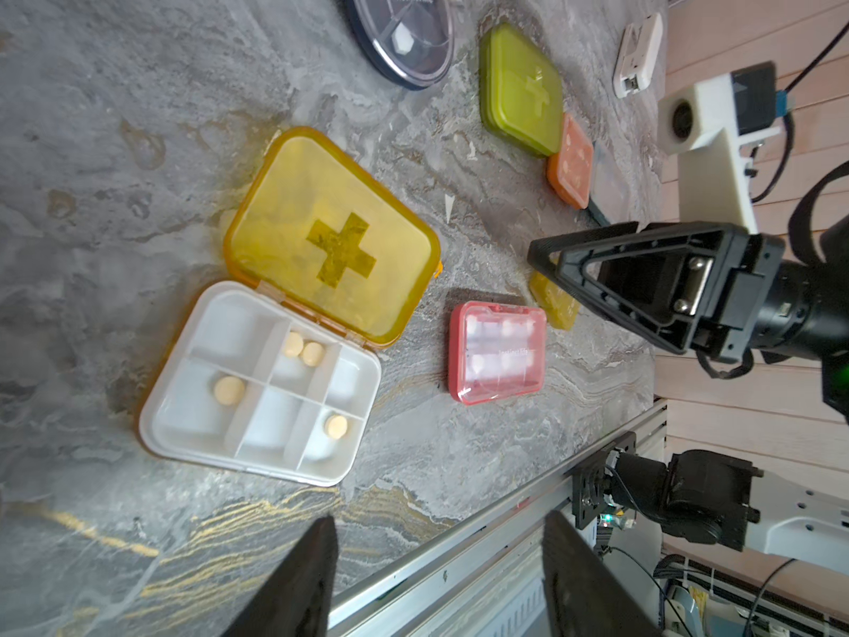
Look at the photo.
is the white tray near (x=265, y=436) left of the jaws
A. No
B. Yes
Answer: B. Yes
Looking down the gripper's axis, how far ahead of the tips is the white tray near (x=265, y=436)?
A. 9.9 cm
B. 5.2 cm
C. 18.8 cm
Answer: B. 5.2 cm
